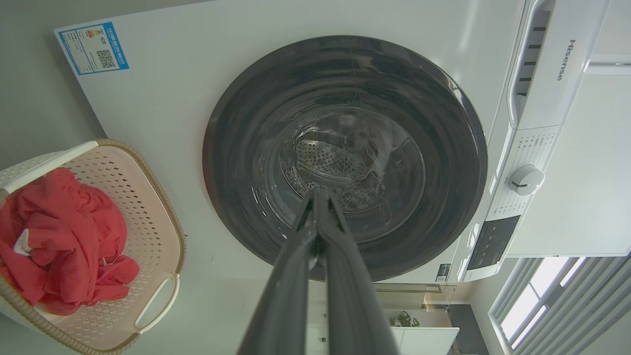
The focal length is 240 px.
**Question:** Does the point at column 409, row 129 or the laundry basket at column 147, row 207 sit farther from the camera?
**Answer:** the laundry basket at column 147, row 207

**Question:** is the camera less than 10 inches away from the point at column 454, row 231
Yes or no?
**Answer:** no

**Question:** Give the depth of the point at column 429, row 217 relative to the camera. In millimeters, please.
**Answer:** 445 millimeters

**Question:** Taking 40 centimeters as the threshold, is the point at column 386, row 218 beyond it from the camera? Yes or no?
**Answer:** yes

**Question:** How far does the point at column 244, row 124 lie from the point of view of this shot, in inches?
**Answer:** 15.3 inches

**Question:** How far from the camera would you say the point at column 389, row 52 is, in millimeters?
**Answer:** 305 millimeters

